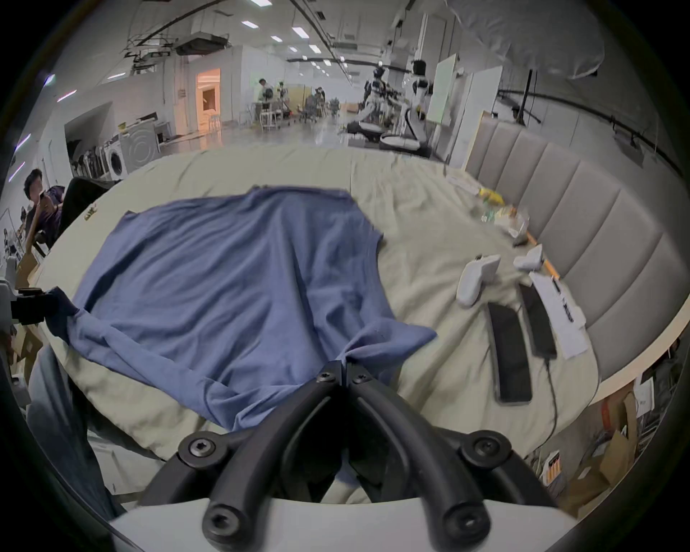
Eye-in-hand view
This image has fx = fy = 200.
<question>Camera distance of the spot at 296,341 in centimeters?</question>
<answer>21</answer>
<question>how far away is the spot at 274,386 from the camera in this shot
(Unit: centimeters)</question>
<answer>16</answer>
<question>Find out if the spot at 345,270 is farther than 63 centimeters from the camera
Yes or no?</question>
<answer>no</answer>
